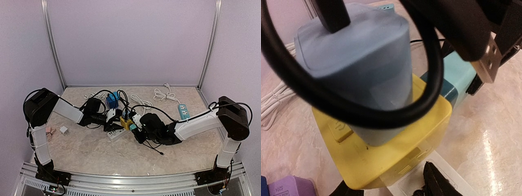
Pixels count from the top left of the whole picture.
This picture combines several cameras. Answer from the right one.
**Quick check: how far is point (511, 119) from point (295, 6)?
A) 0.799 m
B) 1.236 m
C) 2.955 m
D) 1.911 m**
A

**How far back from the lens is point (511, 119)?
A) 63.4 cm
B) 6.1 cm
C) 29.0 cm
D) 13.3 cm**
D

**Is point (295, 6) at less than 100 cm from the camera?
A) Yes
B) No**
A

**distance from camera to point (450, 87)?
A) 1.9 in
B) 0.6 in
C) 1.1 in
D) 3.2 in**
D

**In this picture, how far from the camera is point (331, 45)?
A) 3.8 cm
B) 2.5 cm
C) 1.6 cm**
A

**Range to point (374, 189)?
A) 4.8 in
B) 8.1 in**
A

